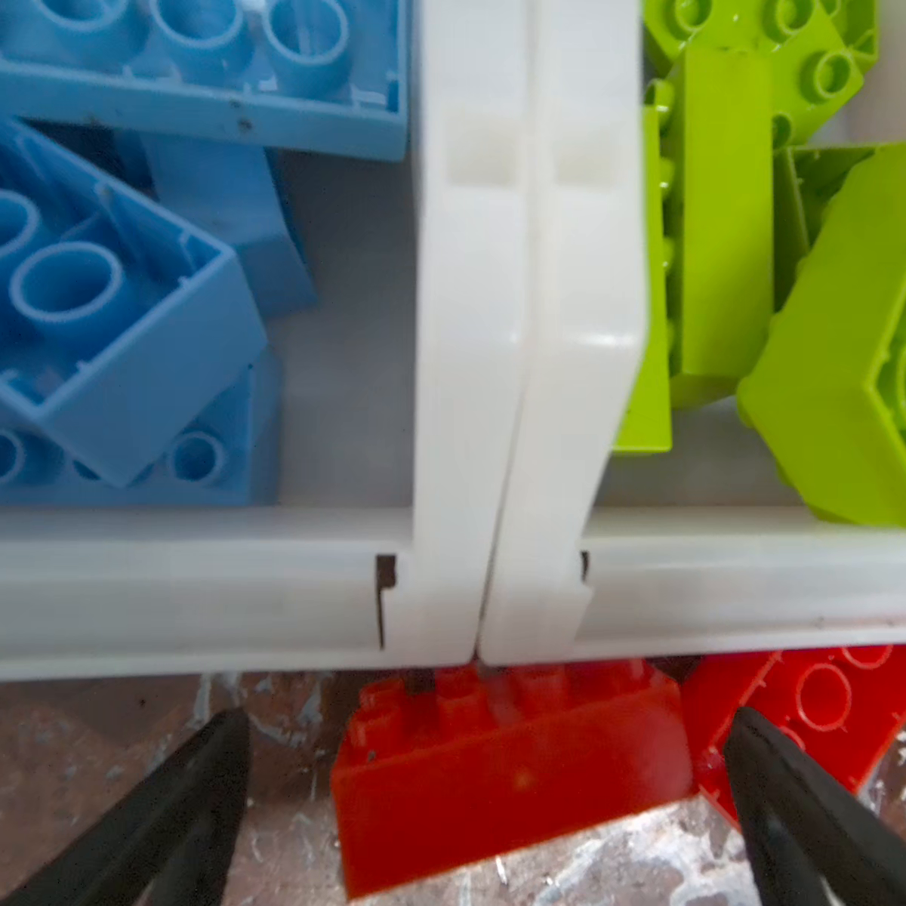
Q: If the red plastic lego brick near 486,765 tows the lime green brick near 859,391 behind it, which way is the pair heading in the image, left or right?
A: Left
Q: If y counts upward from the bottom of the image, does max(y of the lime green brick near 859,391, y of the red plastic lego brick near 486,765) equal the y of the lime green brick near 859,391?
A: Yes
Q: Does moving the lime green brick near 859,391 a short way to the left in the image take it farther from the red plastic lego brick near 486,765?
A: No
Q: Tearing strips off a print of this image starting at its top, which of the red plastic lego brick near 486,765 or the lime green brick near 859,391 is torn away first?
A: The lime green brick
